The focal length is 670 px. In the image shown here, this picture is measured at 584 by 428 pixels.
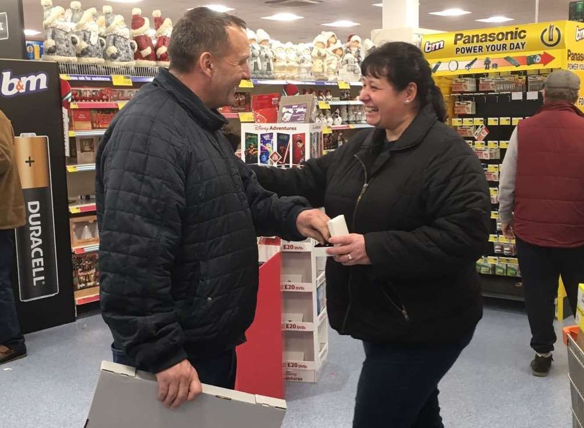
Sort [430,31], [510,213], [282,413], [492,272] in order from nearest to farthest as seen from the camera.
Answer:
[282,413] → [510,213] → [492,272] → [430,31]

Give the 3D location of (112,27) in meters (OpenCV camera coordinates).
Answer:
(-1.49, -1.55, 5.57)

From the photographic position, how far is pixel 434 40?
5.77 meters

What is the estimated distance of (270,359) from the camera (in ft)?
11.9

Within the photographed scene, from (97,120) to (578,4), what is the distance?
14.1ft

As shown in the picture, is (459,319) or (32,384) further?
(32,384)

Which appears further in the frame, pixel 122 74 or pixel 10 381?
pixel 122 74

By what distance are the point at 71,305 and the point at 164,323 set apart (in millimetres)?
3812

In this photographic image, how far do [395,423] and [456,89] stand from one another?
4211 millimetres

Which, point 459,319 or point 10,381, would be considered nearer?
point 459,319

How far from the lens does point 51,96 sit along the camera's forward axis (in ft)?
16.2

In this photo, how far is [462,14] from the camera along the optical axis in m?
16.2

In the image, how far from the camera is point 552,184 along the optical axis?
4.10 metres

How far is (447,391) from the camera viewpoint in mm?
3908

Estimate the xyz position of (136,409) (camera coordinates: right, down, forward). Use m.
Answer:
(-0.41, 0.51, 1.76)

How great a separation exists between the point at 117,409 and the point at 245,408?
1.09 ft

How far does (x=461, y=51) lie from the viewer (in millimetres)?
5590

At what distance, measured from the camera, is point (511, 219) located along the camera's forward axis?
4.31m

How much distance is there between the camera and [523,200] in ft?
13.8

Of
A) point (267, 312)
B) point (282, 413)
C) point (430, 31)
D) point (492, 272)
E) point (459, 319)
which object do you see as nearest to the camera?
point (282, 413)

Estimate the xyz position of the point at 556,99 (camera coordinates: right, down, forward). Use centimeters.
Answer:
(164, -72, 417)

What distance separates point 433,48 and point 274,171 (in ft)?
12.1

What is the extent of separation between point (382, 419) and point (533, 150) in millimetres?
2573
